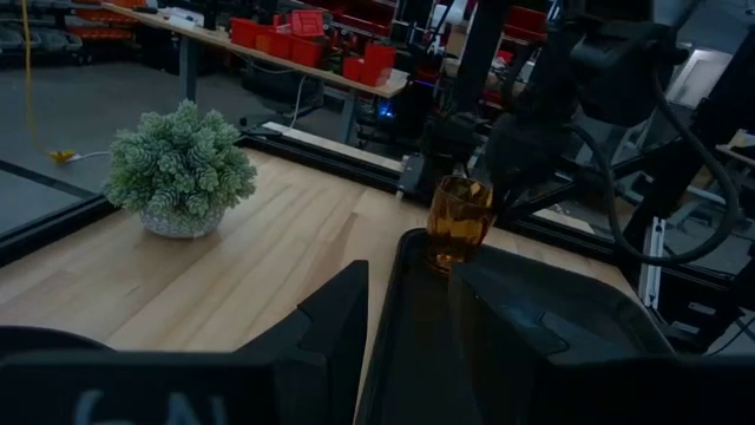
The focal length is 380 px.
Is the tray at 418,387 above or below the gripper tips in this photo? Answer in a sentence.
In the photo, the tray at 418,387 is below the gripper tips.
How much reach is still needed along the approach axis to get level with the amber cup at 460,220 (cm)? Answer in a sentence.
The along-axis distance from the fingertips to the amber cup at 460,220 works out to 34.5 centimeters.
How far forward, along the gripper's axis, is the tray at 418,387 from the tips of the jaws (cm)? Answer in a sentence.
Measured along the approach axis, the fingertips are short of the tray at 418,387 by 16.8 centimeters.
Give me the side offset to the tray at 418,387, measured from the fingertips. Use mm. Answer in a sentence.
The arm's lateral step to align the jaws with the tray at 418,387 is 23 millimeters to the right.
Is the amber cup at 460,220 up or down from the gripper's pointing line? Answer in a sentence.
For pointing at the amber cup at 460,220, the required vertical shift in gripper coordinates is down.
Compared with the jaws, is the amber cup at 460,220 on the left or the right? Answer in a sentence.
In this image, the amber cup at 460,220 sits on the gripper's right.
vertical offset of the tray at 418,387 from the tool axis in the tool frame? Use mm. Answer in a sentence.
In the gripper frame, the vertical correction needed to align with the tray at 418,387 is 202 millimeters down.
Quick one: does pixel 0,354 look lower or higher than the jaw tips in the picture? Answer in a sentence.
In the picture, pixel 0,354 appears lower than the jaw tips.
